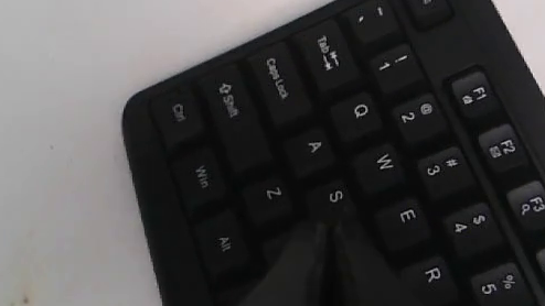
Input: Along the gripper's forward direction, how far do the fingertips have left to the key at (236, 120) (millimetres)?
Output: ~77 millimetres
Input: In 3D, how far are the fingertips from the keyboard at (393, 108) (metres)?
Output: ~0.076 metres
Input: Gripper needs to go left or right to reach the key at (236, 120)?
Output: left
